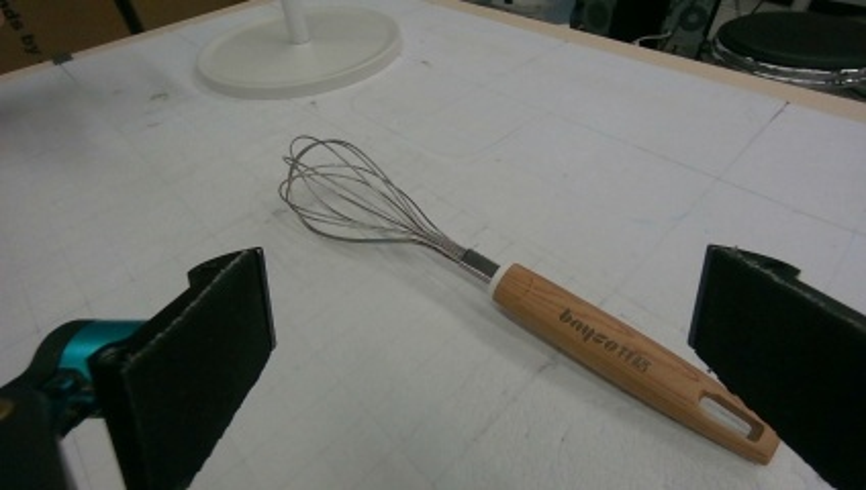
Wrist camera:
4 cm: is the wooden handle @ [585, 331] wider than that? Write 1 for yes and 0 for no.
0
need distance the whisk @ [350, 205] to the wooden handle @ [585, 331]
approx. 16.5 cm
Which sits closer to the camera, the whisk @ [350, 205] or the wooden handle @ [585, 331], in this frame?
the wooden handle
